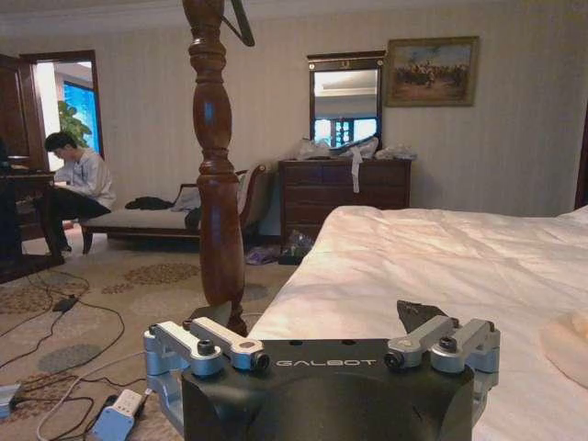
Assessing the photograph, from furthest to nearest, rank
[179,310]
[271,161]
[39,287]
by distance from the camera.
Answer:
[271,161]
[39,287]
[179,310]

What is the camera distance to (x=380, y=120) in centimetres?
350.8

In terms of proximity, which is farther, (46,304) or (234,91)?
(234,91)

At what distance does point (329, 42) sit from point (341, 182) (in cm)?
142.2

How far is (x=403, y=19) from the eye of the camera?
3.36 meters

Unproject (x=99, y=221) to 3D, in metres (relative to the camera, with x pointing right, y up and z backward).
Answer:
(-1.862, 0.036, -3.394)

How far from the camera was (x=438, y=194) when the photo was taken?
140.55 inches

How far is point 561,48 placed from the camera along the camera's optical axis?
10.473 feet

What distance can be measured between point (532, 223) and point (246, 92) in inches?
119.21

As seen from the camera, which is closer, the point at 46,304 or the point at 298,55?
the point at 46,304

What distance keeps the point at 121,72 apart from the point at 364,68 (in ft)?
8.49

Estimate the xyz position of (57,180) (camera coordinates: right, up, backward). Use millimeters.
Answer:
(-2236, 422, -3346)

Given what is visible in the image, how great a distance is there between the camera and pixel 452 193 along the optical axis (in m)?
3.55

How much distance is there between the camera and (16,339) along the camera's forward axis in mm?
1789

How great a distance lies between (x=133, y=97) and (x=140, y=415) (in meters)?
3.60

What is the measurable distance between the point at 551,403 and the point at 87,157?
3731 millimetres

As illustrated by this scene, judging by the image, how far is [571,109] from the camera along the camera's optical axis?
3.26 meters

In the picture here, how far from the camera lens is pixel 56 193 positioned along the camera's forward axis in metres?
3.12

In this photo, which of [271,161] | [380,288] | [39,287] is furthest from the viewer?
[271,161]

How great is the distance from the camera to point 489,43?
3.28 metres

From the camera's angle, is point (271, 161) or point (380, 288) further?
point (271, 161)

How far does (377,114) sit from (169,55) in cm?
224.8

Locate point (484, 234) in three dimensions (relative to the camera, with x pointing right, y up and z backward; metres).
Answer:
(0.627, -0.030, -1.206)
